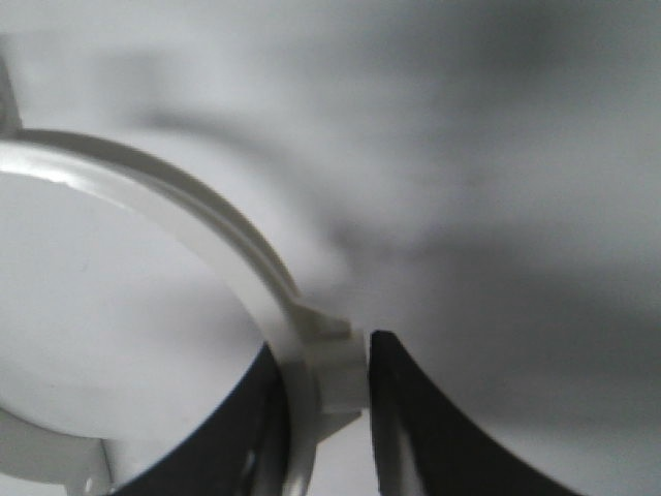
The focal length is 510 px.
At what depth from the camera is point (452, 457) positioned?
6.7cm

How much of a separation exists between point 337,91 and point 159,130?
0.049m

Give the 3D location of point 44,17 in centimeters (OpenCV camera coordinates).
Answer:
(-7.3, -5.7, 13.3)

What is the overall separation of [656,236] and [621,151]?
2.4cm

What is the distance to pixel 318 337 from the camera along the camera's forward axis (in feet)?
0.355

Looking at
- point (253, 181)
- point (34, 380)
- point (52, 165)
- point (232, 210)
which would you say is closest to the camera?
point (52, 165)

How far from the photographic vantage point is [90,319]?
159 mm

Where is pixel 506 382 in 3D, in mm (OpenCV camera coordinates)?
(52, 42, 147)

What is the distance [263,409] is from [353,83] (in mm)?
83

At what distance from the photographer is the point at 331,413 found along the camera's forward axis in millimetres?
102

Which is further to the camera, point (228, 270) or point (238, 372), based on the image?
point (238, 372)

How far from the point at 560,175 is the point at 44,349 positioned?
0.528ft

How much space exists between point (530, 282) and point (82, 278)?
0.130m

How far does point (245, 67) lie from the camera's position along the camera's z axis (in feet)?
0.430

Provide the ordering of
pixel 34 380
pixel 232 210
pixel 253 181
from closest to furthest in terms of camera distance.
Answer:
pixel 232 210, pixel 253 181, pixel 34 380

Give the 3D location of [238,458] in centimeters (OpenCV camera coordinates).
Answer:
(-1.2, 3.0, 6.9)

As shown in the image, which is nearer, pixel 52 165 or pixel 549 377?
pixel 52 165

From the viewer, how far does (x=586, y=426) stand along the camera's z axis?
14.8 cm

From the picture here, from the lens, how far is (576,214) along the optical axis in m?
0.132

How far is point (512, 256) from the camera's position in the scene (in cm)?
13.7

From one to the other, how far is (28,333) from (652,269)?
0.598 ft

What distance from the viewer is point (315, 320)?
11.1 cm

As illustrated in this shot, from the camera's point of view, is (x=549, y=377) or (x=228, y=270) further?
(x=549, y=377)
